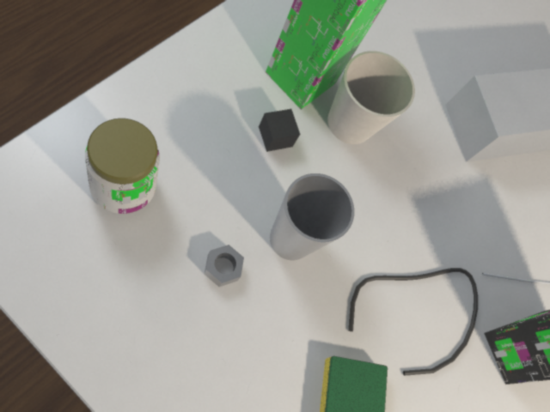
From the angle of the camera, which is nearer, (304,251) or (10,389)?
(304,251)

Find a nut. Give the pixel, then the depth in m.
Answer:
(232, 257), 0.647 m

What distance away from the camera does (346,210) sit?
0.603 metres

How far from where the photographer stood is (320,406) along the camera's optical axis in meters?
0.623

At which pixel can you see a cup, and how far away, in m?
(312,215), 0.667 m

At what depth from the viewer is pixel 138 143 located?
1.894 ft

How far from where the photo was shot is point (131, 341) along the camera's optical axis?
606mm

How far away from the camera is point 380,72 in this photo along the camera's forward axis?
713 millimetres

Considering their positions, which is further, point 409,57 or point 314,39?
point 409,57

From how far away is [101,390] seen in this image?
583 mm

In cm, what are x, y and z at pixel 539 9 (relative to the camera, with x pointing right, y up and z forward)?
(41.6, 30.9, 92.0)

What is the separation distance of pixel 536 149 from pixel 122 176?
1.864ft

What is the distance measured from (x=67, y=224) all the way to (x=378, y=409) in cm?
38.7

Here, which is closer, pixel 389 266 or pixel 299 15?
pixel 299 15

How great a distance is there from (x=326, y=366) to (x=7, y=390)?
909mm

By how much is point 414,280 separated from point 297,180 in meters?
0.220

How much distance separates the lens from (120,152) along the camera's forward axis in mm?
570

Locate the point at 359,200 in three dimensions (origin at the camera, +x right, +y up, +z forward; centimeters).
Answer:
(10.5, 0.7, 72.6)

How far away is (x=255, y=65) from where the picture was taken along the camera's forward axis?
29.87 inches
